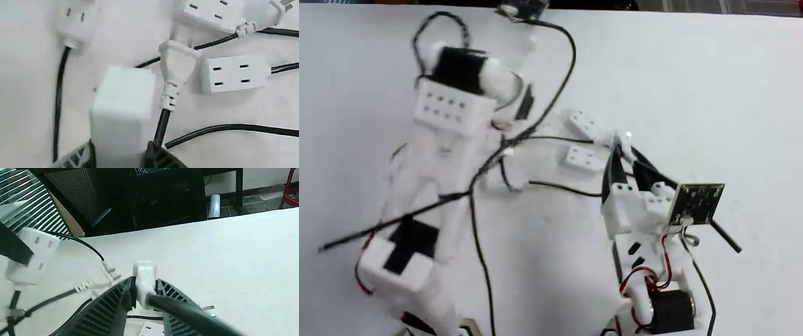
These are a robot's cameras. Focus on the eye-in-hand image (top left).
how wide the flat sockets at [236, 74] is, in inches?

Approx. 1.1 inches.

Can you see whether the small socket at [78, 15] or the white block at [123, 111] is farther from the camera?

The small socket.

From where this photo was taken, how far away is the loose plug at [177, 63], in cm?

Approx. 19.9 centimetres.

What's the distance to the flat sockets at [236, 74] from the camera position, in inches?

Approx. 10.3 inches.

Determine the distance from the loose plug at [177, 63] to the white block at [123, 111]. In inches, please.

Approx. 4.0 inches.

